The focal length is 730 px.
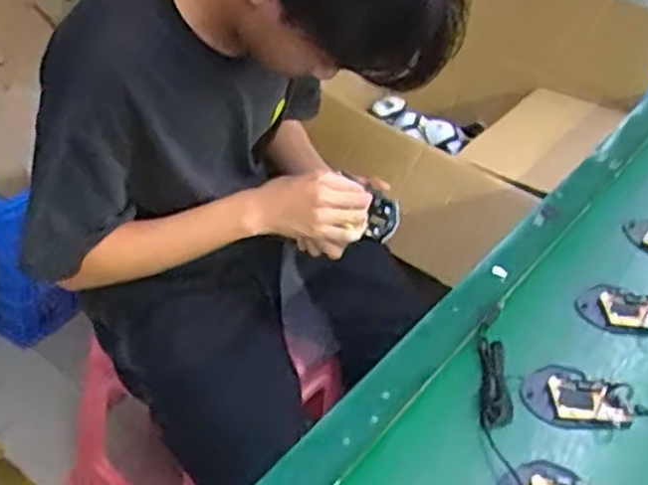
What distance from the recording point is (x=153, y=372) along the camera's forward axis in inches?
39.97

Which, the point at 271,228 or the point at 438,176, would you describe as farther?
the point at 438,176

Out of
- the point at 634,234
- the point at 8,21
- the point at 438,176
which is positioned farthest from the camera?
the point at 8,21

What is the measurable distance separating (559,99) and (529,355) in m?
0.64

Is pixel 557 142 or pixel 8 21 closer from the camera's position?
pixel 557 142

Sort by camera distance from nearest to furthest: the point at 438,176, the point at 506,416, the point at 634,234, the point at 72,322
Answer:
the point at 506,416 < the point at 634,234 < the point at 438,176 < the point at 72,322

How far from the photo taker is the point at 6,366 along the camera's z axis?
5.114 feet

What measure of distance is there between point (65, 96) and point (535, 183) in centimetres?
72.9

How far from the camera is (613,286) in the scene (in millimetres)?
852

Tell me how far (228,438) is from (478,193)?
0.51m

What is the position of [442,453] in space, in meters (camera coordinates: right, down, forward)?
(0.107, 0.192, 0.668)

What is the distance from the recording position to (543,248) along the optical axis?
890 millimetres

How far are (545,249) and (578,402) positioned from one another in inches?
8.68

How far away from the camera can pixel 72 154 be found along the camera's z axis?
74.9cm

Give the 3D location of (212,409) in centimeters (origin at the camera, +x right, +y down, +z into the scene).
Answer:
(-15.5, 23.3, 101.6)

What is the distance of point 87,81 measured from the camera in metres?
0.71

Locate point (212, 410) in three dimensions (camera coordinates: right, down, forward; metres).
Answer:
(-0.155, 0.234, 1.016)

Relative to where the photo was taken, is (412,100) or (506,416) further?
(412,100)

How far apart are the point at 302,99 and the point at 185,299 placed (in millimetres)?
345

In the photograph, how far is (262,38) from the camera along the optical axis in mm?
741

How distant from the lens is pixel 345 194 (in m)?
0.83

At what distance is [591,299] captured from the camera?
832mm

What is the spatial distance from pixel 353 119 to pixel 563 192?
0.37m
